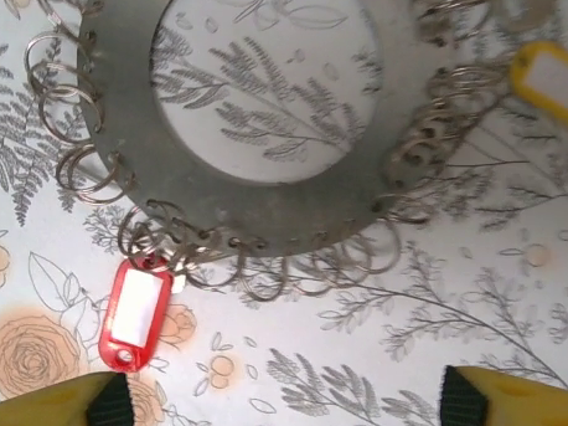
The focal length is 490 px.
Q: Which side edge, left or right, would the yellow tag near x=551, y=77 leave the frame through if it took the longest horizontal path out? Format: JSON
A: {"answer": "left"}
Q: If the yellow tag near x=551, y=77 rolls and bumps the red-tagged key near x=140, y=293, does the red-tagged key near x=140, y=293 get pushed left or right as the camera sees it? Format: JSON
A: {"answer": "left"}
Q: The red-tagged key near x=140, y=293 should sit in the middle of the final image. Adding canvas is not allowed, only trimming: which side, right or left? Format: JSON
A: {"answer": "right"}
